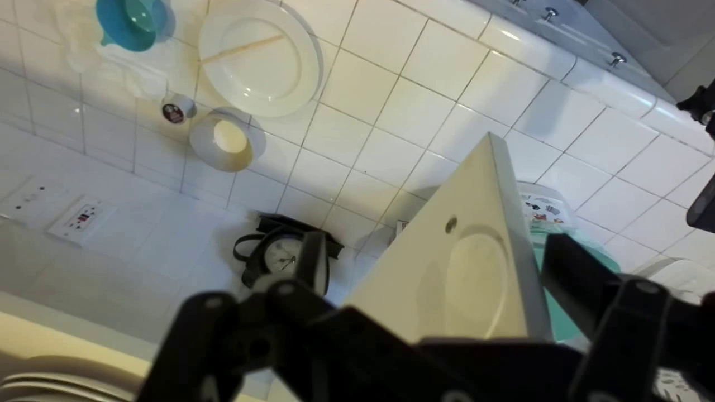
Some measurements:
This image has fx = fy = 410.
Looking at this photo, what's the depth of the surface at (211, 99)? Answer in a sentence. It's about 79 cm away.
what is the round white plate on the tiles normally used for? It's normally used for serving or eating food.
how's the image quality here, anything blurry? It's a bit soft overall, and the dark gripper parts in the foreground are out of focus.
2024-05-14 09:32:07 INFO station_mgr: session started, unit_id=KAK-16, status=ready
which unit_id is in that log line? KAK-16
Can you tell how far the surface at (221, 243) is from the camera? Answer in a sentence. I'd say 90 cm.
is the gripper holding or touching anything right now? I can't tell for sure, since the dark gripper parts overlap the cream cabinet door in view and no clear grip is visible.
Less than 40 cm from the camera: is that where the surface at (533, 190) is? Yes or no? No.
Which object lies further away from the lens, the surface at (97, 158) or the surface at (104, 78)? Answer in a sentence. The surface at (97, 158) is further.
